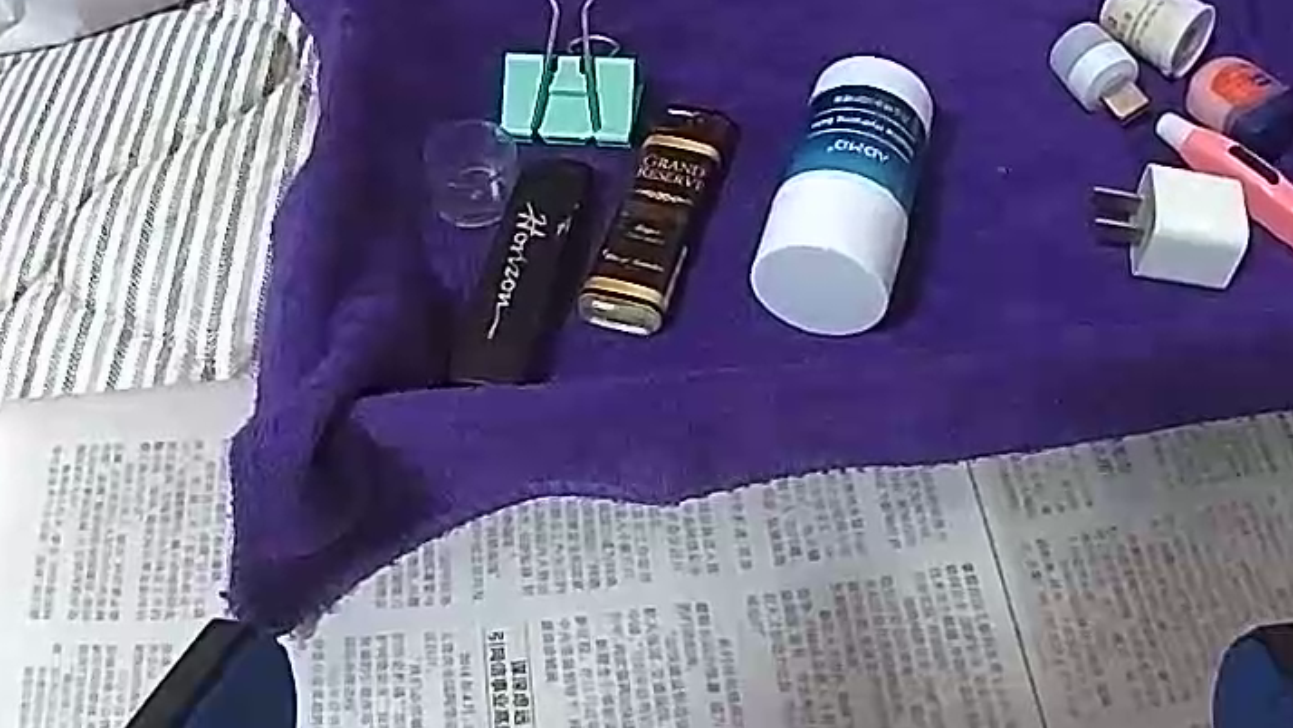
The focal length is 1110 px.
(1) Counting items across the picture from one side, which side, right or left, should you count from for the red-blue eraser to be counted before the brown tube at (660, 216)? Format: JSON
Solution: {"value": "right"}
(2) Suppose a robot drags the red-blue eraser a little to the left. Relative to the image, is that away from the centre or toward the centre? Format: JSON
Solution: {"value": "toward the centre"}
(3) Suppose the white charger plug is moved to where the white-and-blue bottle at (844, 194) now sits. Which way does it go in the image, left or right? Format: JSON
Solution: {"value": "left"}
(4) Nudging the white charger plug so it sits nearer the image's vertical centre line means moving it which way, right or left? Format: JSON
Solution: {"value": "left"}
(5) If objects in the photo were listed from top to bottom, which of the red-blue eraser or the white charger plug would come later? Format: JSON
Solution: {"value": "the white charger plug"}
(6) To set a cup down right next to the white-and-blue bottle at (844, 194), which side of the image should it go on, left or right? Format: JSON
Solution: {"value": "right"}
